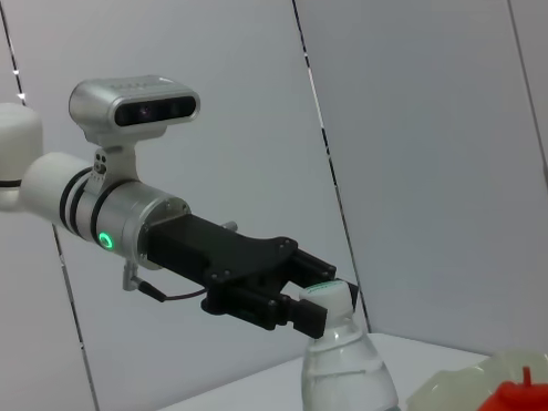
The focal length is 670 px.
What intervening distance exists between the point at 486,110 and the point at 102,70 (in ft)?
1.612

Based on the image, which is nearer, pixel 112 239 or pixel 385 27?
pixel 112 239

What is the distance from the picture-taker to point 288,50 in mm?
982

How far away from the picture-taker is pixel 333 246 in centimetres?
100.3

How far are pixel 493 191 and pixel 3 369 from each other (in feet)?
1.995

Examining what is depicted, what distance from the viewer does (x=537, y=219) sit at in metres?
0.669

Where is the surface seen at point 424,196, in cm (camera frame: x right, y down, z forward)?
(18.6, -1.1, 82.4)

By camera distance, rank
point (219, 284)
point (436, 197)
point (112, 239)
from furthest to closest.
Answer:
point (436, 197) → point (112, 239) → point (219, 284)

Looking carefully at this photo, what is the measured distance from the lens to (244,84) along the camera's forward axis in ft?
3.138

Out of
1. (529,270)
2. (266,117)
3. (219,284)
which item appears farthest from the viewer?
(266,117)

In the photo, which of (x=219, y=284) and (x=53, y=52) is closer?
(x=219, y=284)

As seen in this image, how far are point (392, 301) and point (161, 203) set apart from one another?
546 mm

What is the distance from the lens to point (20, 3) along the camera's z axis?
850 mm

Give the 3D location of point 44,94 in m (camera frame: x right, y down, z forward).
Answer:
(-0.289, -0.140, 0.858)

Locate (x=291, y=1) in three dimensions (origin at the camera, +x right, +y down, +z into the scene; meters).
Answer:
(0.026, -0.302, 0.986)

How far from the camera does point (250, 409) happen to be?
0.806 metres

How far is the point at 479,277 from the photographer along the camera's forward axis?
2.519 ft

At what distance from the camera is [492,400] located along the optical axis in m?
0.495

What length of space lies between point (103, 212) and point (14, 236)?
1.324 feet

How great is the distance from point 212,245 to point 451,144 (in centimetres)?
39.8

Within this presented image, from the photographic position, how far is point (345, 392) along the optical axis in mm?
404

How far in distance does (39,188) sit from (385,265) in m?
0.545

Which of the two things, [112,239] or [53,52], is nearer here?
[112,239]
